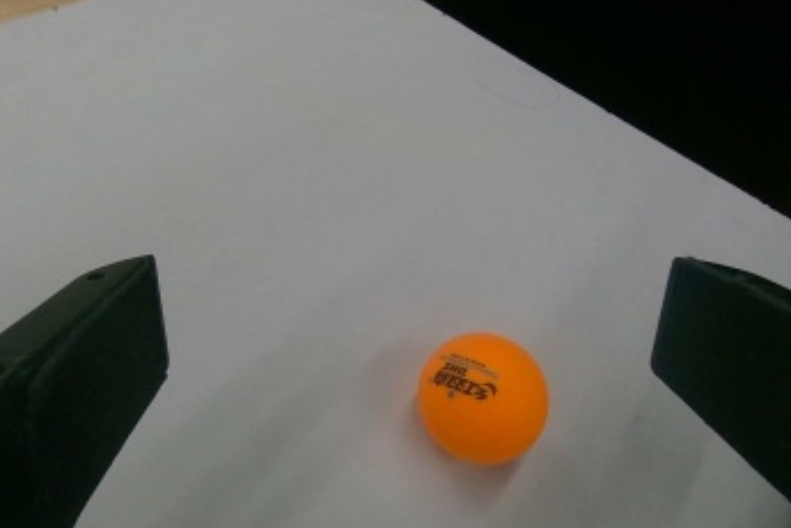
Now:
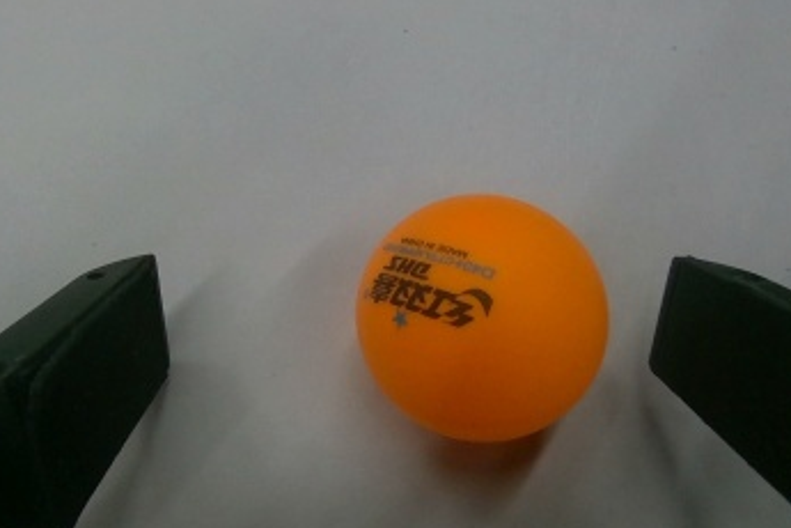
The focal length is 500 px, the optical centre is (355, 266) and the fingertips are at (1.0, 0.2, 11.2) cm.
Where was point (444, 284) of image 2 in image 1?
[474, 378]
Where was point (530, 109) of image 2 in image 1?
[511, 272]
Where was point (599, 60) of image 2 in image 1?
[551, 244]
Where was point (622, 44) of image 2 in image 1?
[565, 234]
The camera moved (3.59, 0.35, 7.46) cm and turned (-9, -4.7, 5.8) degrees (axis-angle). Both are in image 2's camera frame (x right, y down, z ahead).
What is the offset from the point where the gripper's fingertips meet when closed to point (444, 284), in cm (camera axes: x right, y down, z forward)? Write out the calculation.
Match in image 1: (474, 378)
Lens distortion: small
Corrected for the turn = (474, 378) rotated by (9, 4.7, -5.8) degrees = (522, 285)
Disparity in x = 522 - 444 = 78 px
Pixels from centre = 522 - 355 = 167 px
Depth = (focal length * move right - pixels from centre * move ahead) / disparity = (500 * 3.59 - 167 * 7.46) / 78 = (1795 - 1245.82) / 78 = 549.18 / 78 = 7.0 cm
Right of the camera = (x - centre x) * depth / focal length = (444 - 355) * 7.0 / 500 = 1.2 cm
Down from the camera = (y - centre y) * depth / focal length = (284 - 266) * 7.0 / 500 = 0.3 cm
Offset = (right, down, depth) - fingertips = (1.2, 0.3, 7.0) - (1.0, 0.2, 11.2) = (0.2, 0.1, -4.2) cm
Between the fingers? maybe
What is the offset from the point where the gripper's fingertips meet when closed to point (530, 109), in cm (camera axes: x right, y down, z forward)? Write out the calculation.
Match in image 1: (511, 272)
Lens distortion: small
Corrected for the turn = (511, 272) rotated by (9, 4.7, -5.8) degrees = (555, 173)
Disparity in y = 173 - 109 = 64 px
Pixels from centre = 173 - 266 = -93 px
Depth = (focal length * move down - pixels from centre * move ahead) / disparity = (500 * 0.35 - (-93) * 7.46) / 64 = (175 - (-693.78)) / 64 = 868.78 / 64 = 13.6 cm
Right of the camera = (x - centre x) * depth / focal length = (530 - 355) * 13.6 / 500 = 4.8 cm
Down from the camera = (y - centre y) * depth / focal length = (109 - 266) * 13.6 / 500 = -4.3 cm
Offset = (right, down, depth) - fingertips = (4.8, -4.3, 13.6) - (1.0, 0.2, 11.2) = (3.8, -4.5, 2.4) cm
Between the fingers? no
